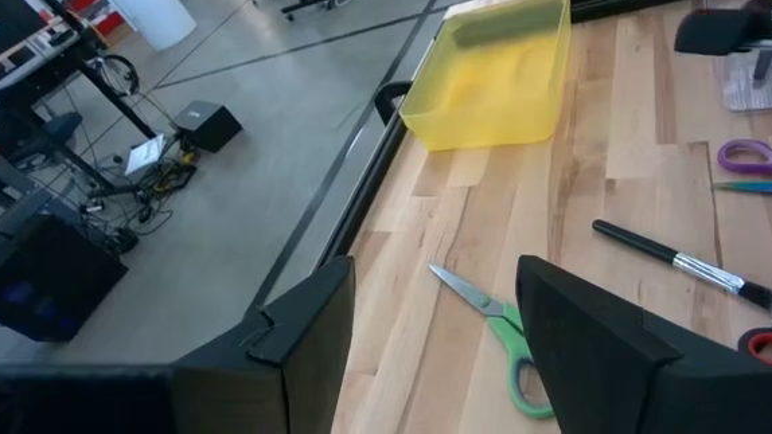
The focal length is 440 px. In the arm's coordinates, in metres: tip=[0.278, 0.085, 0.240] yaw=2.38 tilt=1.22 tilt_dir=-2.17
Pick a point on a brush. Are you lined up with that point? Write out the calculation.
Brush: pixel (757, 293)
Spot straight below the gripper: below the picture
Gap right in the picture ≈ 0.150 m
Gap up in the picture ≈ 0.108 m
Picture right, in the arm's axes = (cos(yaw), sin(yaw)) = (cos(2.38), sin(2.38)) = (-0.724, 0.690)
Picture up, in the arm's axes = (-sin(yaw), cos(yaw)) = (-0.690, -0.724)
Move = gap right × picture right + gap up × picture up = 0.150 × (-0.724, 0.690) + 0.108 × (-0.690, -0.724) = (-0.183, 0.025) m
New position = tip + move = (0.278, 0.085) + (-0.183, 0.025) = (0.095, 0.110) m
Distance to move = √((-0.183)² + 0.025²) = 0.185 m
Lined up (within 0.02 m)? 0.185 ≥ 0.02, so no
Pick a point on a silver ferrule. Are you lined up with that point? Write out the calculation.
Silver ferrule: pixel (685, 264)
Spot straight below the gripper: below the picture
Gap right in the picture ≈ 0.119 m
Gap up in the picture ≈ 0.144 m
Picture right, in the arm's axes = (cos(yaw), sin(yaw)) = (cos(2.38), sin(2.38)) = (-0.724, 0.690)
Picture up, in the arm's axes = (-sin(yaw), cos(yaw)) = (-0.690, -0.724)
Move = gap right × picture right + gap up × picture up = 0.119 × (-0.724, 0.690) + 0.144 × (-0.690, -0.724) = (-0.186, -0.022) m
New position = tip + move = (0.278, 0.085) + (-0.186, -0.022) = (0.092, 0.063) m
Distance to move = √((-0.186)² + (-0.022)²) = 0.187 m
Lined up (within 0.02 m)? 0.187 ≥ 0.02, so no
